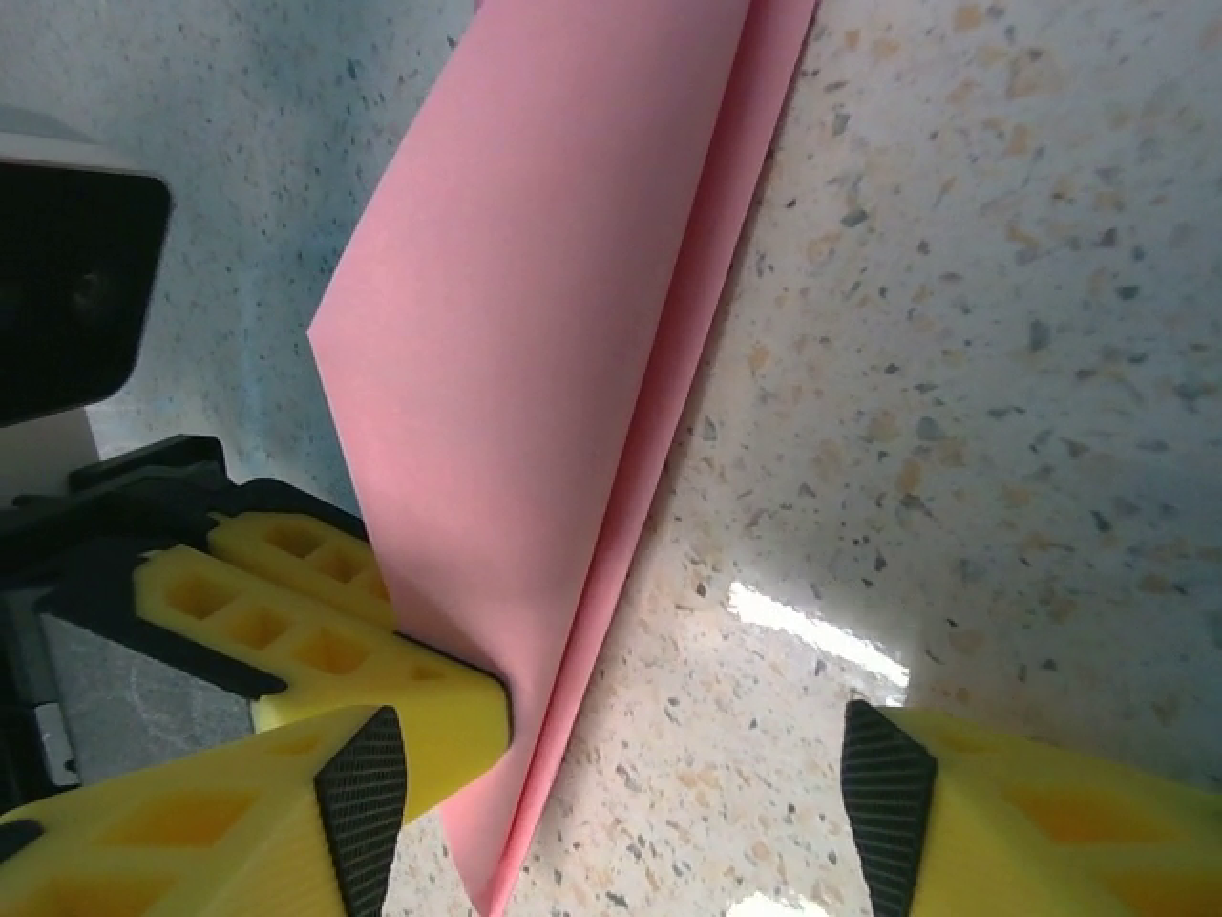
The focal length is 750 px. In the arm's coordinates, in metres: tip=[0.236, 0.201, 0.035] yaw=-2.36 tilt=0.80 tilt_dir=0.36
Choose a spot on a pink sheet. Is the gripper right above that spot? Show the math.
Pink sheet: at (510, 325)
Where the gripper would land: (755, 668)
Offset right in the picture ≈ -0.025 m
Offset up in the picture ≈ 0.052 m
Picture right, in the arm's axes = (cos(yaw), sin(yaw)) = (cos(-2.36), sin(-2.36)) = (-0.710, -0.704)
Picture up, in the arm's axes = (-sin(yaw), cos(yaw)) = (0.704, -0.710)
Move = offset right × picture right + offset up × picture up = -0.025 × (-0.710, -0.704) + 0.052 × (0.704, -0.710) = (0.054, -0.019) m
New position = tip + move = (0.236, 0.201) + (0.054, -0.019) = (0.290, 0.182) m
Distance to move = √(0.054² + (-0.019)²) = 0.057 m
Lined up (within 0.02 m)? 0.057 ≥ 0.02, so no
